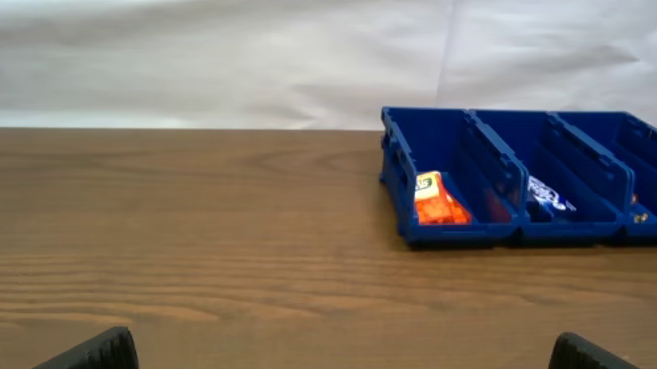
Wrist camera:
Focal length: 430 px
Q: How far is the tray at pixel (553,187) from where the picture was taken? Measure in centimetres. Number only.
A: 45.3
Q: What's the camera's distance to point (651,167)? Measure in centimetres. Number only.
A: 43.5
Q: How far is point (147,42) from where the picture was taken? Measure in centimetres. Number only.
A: 53.1
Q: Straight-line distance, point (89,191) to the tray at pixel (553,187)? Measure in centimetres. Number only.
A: 48.7
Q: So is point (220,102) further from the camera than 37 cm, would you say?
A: Yep.
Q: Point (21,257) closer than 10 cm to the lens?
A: Nope.
